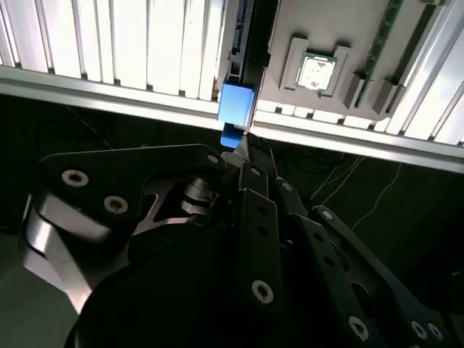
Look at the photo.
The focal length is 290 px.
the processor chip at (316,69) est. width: 3.5 cm
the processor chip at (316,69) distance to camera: 30.5 cm
